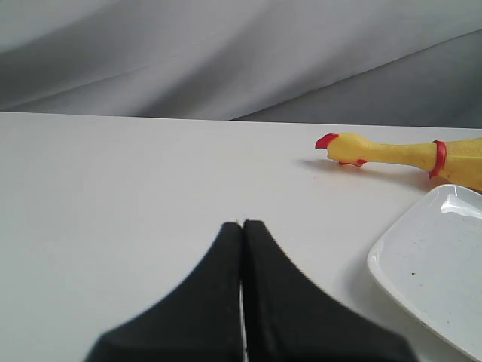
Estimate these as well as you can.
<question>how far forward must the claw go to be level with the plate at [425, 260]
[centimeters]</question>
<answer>approx. 22.3 cm</answer>
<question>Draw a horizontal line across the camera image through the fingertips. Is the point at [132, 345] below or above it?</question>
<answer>below</answer>
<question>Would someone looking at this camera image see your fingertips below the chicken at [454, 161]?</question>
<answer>yes</answer>
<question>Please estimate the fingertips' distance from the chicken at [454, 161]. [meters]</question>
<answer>approx. 0.450 m</answer>
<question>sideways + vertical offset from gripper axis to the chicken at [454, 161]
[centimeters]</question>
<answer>27.2 cm to the right, 9.2 cm down</answer>
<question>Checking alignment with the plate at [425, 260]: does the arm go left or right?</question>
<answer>right</answer>
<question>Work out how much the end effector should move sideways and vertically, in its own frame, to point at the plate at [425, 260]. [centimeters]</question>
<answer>18.9 cm to the right, 15.5 cm down</answer>
